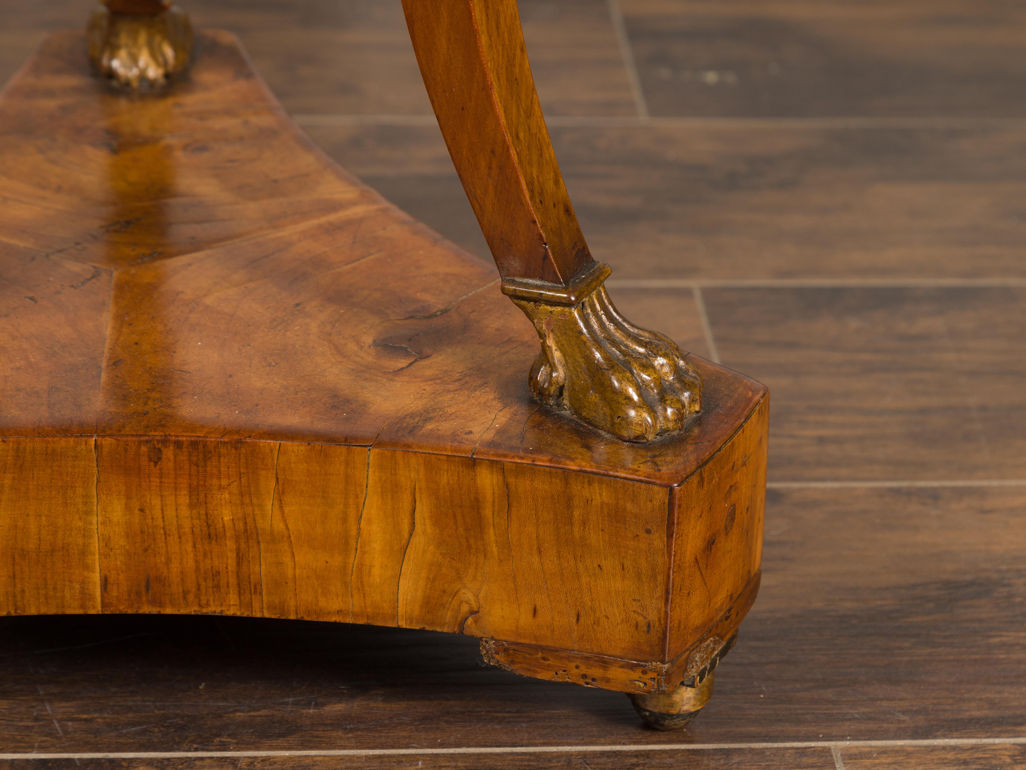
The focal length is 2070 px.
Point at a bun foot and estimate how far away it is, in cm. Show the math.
Pixel: (673, 705)
Opposite edges: (638, 715), (711, 694)
Size in pixels = sqrt((711 - 638)**2 + (715 - 694)**2) = 76 px
True size ~ 2.5 cm
Depth = focal length * true size / size in pixels = 2070 * 2.5 / 76 = 68.1 cm
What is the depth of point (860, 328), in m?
0.944
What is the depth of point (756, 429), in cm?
66.7
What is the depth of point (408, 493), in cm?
64.9
